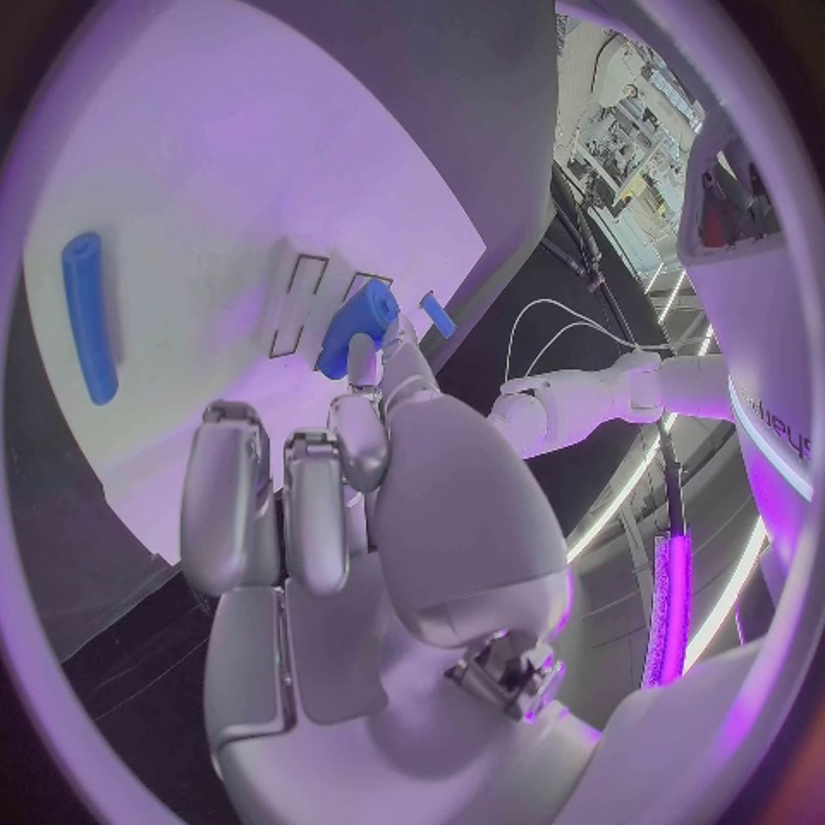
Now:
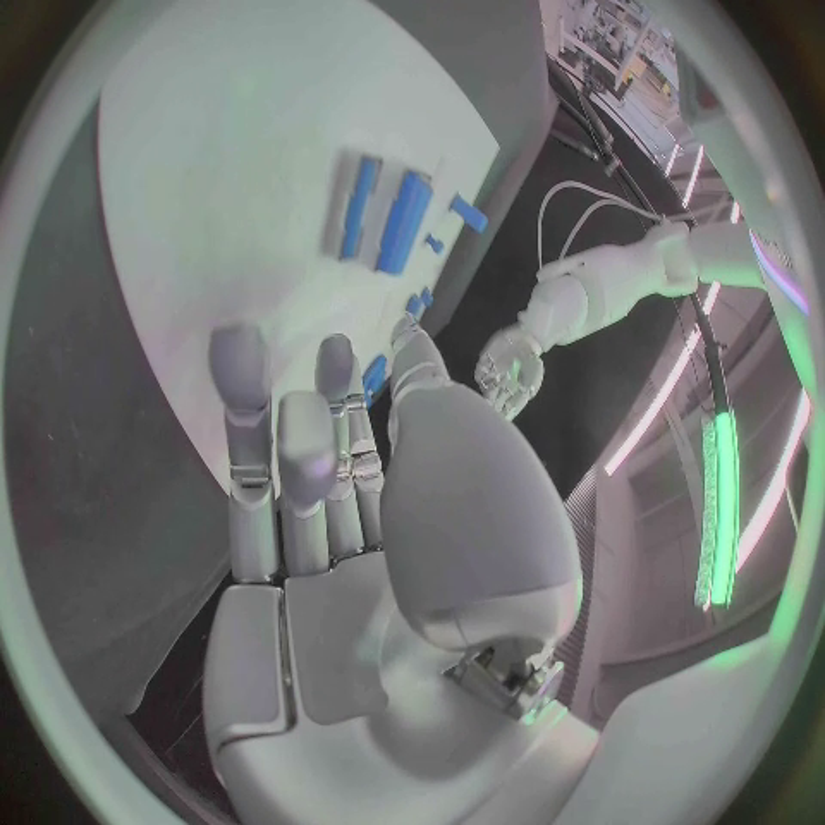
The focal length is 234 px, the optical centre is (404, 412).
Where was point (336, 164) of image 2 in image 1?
[275, 259]
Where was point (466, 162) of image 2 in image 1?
[446, 264]
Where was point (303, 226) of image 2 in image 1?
[233, 320]
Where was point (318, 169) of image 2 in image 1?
[252, 264]
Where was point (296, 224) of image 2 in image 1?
[225, 318]
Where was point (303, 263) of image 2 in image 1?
[233, 355]
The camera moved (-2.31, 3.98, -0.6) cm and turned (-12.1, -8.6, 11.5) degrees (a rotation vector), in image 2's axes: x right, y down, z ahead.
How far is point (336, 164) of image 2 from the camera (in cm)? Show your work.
Same point in image 1: (275, 259)
Lens distortion: too large to triangulate
Estimated depth ≈ 9.2 cm
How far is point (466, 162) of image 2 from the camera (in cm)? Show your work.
Same point in image 1: (446, 264)
Lens distortion: too large to triangulate
Estimated depth ≈ 19.4 cm
